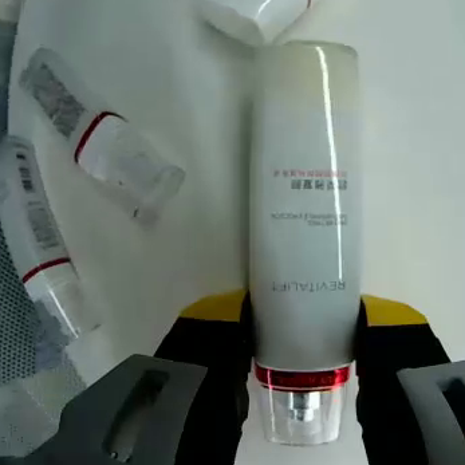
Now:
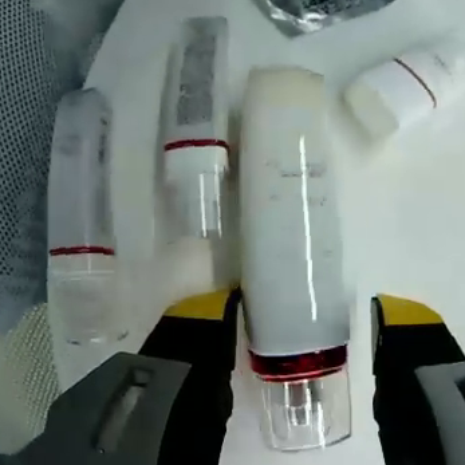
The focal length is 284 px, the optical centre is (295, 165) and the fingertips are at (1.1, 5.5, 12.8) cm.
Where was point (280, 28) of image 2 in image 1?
out of view
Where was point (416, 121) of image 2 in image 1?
[284, 17]
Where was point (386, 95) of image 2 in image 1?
[238, 1]
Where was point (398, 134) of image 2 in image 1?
[268, 36]
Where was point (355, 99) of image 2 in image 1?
[214, 17]
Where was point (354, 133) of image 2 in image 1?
[233, 52]
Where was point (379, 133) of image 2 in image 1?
[256, 43]
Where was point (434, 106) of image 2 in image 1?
out of view
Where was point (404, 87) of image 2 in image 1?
out of view
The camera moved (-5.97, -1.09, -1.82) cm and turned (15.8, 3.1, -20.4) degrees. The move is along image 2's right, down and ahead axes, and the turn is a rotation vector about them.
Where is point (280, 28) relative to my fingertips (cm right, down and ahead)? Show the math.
Match in image 1: out of view, so can't triangulate
Depth ≈ 18.1 cm
Right of the camera ≈ -1.0 cm
Down from the camera ≈ -9.5 cm
Offset = (right, down, depth) - fingertips = (-1.0, -9.5, 18.1) - (1.1, 5.5, 12.8) = (-2.1, -15.0, 5.3) cm
If I closed now, would that point be between the fingertips? no
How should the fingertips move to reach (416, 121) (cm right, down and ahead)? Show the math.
Match in image 1: (284, 17)
Lens distortion: large, but it mostly cancels out here
Without the rotation = (284, 17) rotated by (-15.8, -3.1, 20.4) degrees = (305, 107)
Parallax in x = 305 - 416 = -111 px
Pixels from centre = 305 - 295 = 10 px
Depth = (focal length * move right - pixels from centre * move ahead) / parallax = (284 * (-5.97) - 10 * (-1.82)) / (-111) = (-1695.48 - (-18.2)) / (-111) = -1677.28 / (-111) = 15.1 cm
Right of the camera ≈ 6.9 cm
Down from the camera ≈ -2.5 cm
Offset = (right, down, depth) - fingertips = (6.9, -2.5, 15.1) - (1.1, 5.5, 12.8) = (5.8, -8.0, 2.3) cm
If I closed now, would that point be between the fingertips? no
